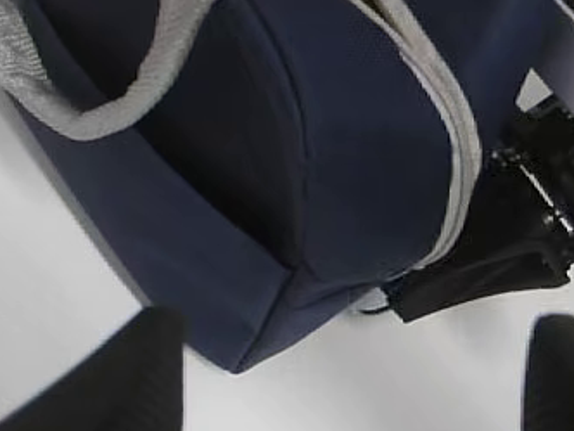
Input: How far does the camera sit from pixel x=289, y=326? Use a full sentence.
Output: The distance between the lens and pixel x=289, y=326 is 30.6 centimetres.
Input: hey which is further back, pixel x=227, y=388 or pixel x=517, y=231
Use a full sentence.
Output: Between pixel x=227, y=388 and pixel x=517, y=231, the greater distance from the camera belongs to pixel x=227, y=388.
Input: Is pixel x=14, y=288 less than 60 centimetres out from the lens?
Output: Yes.
Input: What's the depth of pixel x=90, y=321 in this frame? Use a full sentence.
Output: The distance between the lens and pixel x=90, y=321 is 36.6 centimetres.
Input: Can you tell how far pixel x=196, y=360 is from the camera? Use a full sentence.
Output: Measured from the camera, pixel x=196, y=360 is 36.5 centimetres away.
